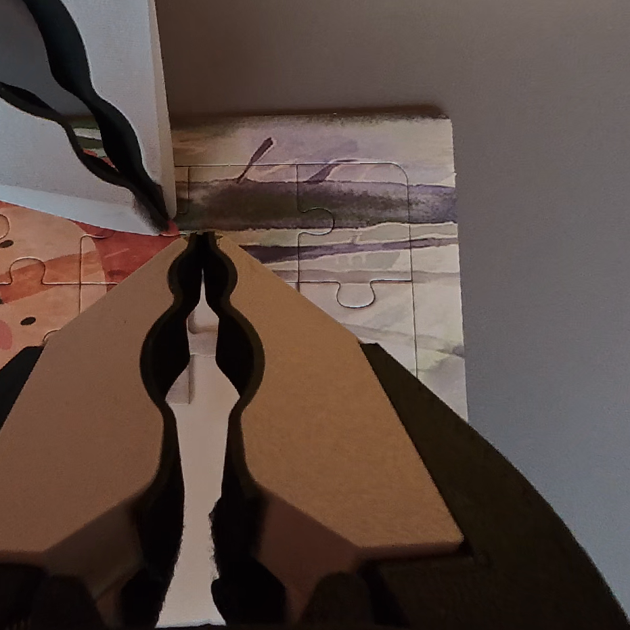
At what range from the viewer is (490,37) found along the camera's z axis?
0.169 m

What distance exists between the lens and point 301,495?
0.238ft

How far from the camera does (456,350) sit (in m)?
0.161

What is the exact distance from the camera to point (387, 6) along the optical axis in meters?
0.165

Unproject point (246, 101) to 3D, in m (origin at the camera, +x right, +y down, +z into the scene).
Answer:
(-0.022, -0.063, 0.157)

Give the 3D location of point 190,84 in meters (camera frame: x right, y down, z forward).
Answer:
(-0.038, -0.069, 0.155)

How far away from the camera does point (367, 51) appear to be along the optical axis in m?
0.163

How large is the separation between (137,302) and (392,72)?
0.108 m

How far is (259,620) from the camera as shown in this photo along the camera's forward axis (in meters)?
0.148

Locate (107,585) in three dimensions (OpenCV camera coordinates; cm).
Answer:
(-2.8, 3.5, 6.9)

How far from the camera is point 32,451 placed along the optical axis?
71 mm

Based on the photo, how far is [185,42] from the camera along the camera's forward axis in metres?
0.156

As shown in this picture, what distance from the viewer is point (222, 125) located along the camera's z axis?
0.155 metres

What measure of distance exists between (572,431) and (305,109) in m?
0.115
